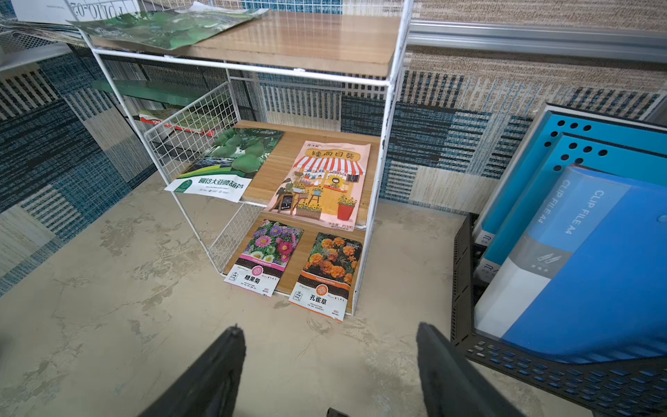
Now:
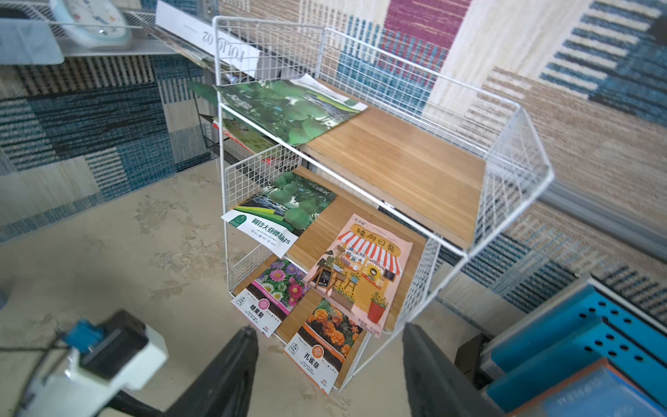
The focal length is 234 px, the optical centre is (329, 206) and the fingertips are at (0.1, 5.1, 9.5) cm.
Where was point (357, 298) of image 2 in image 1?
[324, 207]
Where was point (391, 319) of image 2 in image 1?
[363, 212]
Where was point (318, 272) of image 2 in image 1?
[279, 200]
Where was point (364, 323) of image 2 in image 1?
[335, 224]
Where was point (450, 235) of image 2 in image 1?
[365, 66]
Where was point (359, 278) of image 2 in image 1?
[322, 190]
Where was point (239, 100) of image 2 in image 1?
[106, 31]
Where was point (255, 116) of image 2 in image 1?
[127, 38]
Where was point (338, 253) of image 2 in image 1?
[296, 178]
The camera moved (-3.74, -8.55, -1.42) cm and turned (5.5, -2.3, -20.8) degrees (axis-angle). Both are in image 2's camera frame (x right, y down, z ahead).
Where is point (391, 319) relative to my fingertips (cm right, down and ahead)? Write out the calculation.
In image 1: (363, 212)
Lens distortion: small, but non-square pixels can throw off triangulation
Depth by eye ≈ 30.4 cm
Right of the camera ≈ 8.1 cm
Down from the camera ≈ 13.7 cm
Offset = (right, down, depth) - fingertips = (8.1, 13.7, 30.4) - (0.1, 5.1, 9.5) = (8.0, 8.6, 20.9) cm
Would the fingertips close on that exact spot? no
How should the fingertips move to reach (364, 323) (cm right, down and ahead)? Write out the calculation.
In image 1: (335, 224)
Lens distortion: small, but non-square pixels can throw off triangulation
Depth by eye ≈ 28.9 cm
Right of the camera ≈ 4.3 cm
Down from the camera ≈ 13.5 cm
Offset = (right, down, depth) - fingertips = (4.3, 13.5, 28.9) - (0.1, 5.1, 9.5) = (4.2, 8.4, 19.4) cm
Would the fingertips close on that exact spot? no
